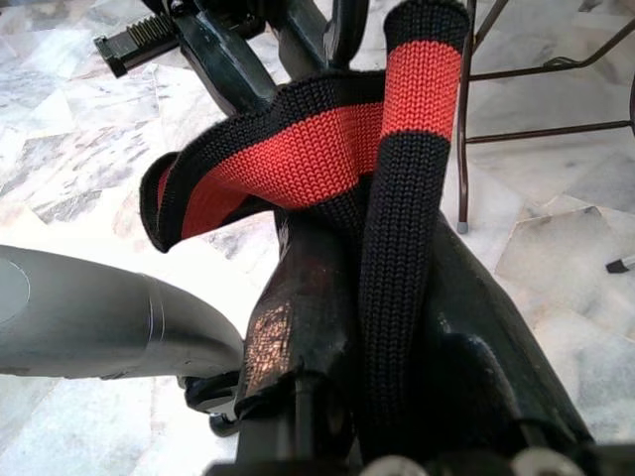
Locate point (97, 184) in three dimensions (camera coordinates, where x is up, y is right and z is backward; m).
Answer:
(0.152, -0.696, -1.245)

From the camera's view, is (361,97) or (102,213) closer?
(361,97)

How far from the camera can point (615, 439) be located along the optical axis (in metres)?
0.732

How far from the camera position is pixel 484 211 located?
1028mm

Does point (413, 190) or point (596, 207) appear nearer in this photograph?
point (413, 190)

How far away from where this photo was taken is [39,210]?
121.3cm

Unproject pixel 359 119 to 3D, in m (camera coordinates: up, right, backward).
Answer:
(0.019, 0.007, -0.068)

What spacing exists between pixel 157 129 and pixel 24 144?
0.494 meters

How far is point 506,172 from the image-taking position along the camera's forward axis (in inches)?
43.07

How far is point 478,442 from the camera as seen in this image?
6.5 cm

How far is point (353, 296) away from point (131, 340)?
0.988 ft

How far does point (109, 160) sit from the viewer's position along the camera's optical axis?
4.281ft

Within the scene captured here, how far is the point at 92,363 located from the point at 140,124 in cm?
128.1

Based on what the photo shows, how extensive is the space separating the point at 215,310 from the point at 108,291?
0.152 m

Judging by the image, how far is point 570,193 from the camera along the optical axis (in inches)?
40.68

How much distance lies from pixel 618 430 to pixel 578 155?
705 mm

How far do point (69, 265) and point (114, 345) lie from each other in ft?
0.221

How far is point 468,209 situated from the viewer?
40.75 inches

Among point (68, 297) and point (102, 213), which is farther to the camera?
point (102, 213)

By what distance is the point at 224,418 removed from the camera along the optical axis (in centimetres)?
77.3

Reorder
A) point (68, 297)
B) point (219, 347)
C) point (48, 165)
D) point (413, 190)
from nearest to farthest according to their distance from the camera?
1. point (413, 190)
2. point (68, 297)
3. point (219, 347)
4. point (48, 165)

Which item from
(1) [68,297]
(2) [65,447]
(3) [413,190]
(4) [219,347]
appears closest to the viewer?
(3) [413,190]

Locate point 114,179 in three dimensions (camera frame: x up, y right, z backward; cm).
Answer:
(16.7, -64.4, -124.7)
